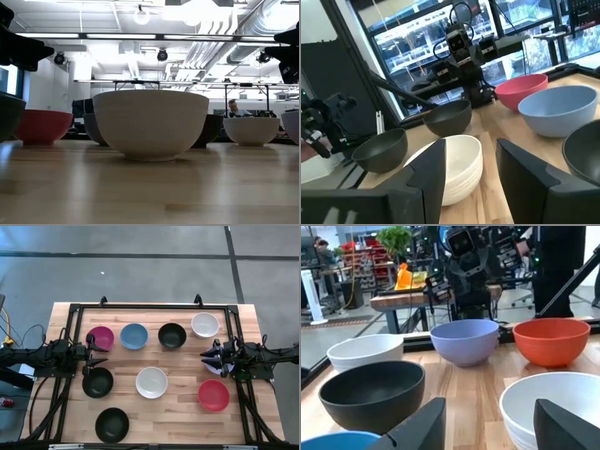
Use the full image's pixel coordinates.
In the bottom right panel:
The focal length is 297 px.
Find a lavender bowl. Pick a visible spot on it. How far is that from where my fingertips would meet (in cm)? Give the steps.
Where the fingertips would meet: pixel (496, 414), depth ≈ 11.0 cm
Lavender bowl: pixel (465, 340), depth ≈ 56.5 cm
Forward = object depth - fingertip depth = 56.5 - 11.0 = 45.5 cm
Right of the fingertips ≈ -1.7 cm
Down from the fingertips ≈ -6.0 cm
Distance = √(forward² + right² + down²) = √(45.5² + (-1.7)² + (-6.0)²) = 45.9 cm
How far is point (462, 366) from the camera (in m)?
0.621
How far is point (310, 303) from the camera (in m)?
4.478
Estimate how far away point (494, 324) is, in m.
0.636
